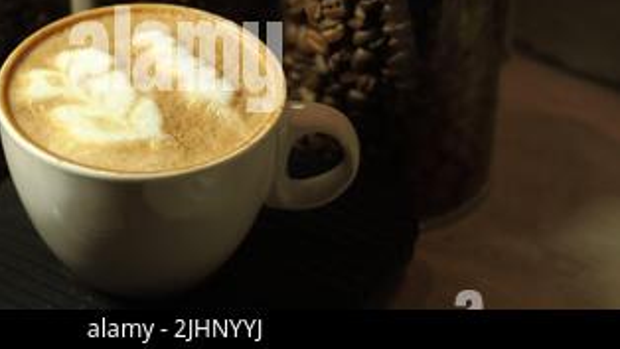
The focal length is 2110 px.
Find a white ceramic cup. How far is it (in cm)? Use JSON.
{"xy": [168, 204], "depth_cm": 68.2}
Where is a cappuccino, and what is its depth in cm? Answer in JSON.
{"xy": [143, 89], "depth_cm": 71.9}
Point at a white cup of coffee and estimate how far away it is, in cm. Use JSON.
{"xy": [156, 142], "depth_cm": 69.6}
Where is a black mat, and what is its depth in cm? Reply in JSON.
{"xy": [249, 280], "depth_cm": 73.4}
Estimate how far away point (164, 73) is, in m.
0.727
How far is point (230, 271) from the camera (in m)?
0.739
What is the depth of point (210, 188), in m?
0.686
